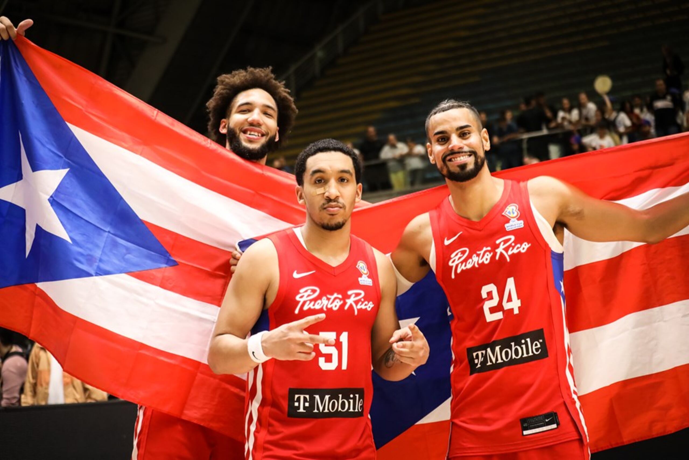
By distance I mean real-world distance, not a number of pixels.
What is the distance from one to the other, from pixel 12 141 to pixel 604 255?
10.3ft

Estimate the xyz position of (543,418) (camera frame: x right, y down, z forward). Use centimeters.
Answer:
(83, 79, 307)

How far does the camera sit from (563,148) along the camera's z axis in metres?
9.85

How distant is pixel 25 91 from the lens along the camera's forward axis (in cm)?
383

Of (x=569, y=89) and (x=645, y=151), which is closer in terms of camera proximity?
(x=645, y=151)

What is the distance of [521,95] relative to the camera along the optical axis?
1627 centimetres

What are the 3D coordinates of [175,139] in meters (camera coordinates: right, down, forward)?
(-0.93, -0.50, 4.02)

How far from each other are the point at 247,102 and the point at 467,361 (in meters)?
1.94

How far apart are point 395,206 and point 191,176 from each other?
113 centimetres

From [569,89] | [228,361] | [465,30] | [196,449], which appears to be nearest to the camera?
[228,361]

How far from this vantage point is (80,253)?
371 centimetres

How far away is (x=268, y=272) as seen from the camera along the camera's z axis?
315 cm

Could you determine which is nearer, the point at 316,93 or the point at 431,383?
the point at 431,383

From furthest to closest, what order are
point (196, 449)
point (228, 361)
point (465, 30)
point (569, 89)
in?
point (465, 30)
point (569, 89)
point (196, 449)
point (228, 361)

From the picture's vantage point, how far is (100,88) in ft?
13.1

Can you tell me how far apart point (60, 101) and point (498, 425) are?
9.04 ft

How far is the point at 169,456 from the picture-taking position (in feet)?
11.5

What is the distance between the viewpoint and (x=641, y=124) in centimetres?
1043

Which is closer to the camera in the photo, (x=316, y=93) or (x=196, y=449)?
(x=196, y=449)

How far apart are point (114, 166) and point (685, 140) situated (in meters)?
2.98

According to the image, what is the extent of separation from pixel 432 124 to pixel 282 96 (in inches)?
53.2

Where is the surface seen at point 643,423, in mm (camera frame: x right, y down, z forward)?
(1501, 970, 3668)

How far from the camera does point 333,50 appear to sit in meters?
20.7
